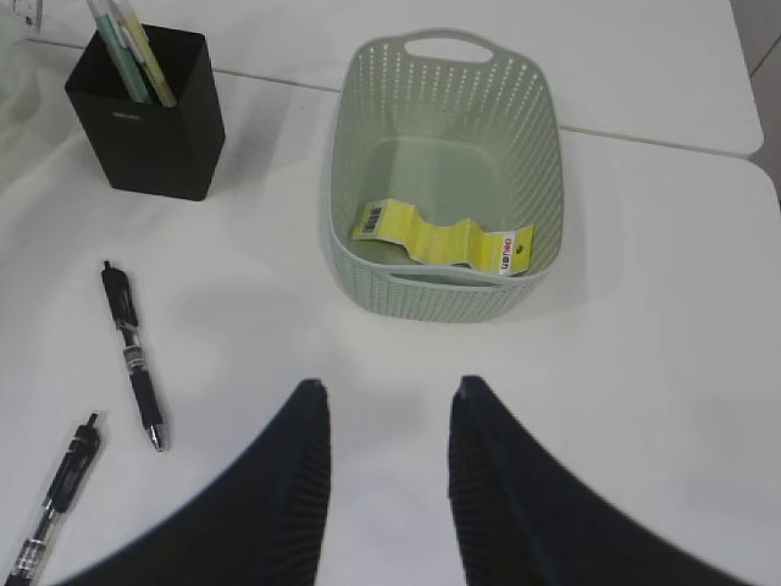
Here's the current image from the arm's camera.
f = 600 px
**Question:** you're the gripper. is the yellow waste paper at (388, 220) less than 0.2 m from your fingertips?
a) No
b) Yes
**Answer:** a) No

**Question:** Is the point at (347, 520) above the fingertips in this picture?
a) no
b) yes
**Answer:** a) no

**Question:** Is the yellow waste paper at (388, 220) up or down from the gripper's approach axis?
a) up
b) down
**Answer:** b) down

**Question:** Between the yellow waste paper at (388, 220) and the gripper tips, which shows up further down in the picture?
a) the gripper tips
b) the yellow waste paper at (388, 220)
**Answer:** a) the gripper tips

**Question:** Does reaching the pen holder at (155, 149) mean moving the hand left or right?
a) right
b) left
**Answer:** b) left

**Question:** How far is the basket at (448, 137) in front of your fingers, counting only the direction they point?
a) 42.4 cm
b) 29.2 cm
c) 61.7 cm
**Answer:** a) 42.4 cm

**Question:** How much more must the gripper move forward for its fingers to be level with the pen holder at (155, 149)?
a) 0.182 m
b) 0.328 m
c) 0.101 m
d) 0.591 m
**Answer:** b) 0.328 m

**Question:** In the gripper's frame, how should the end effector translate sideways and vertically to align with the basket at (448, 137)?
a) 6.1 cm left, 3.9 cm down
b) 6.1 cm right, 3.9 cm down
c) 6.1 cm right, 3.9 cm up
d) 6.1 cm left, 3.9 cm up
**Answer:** b) 6.1 cm right, 3.9 cm down

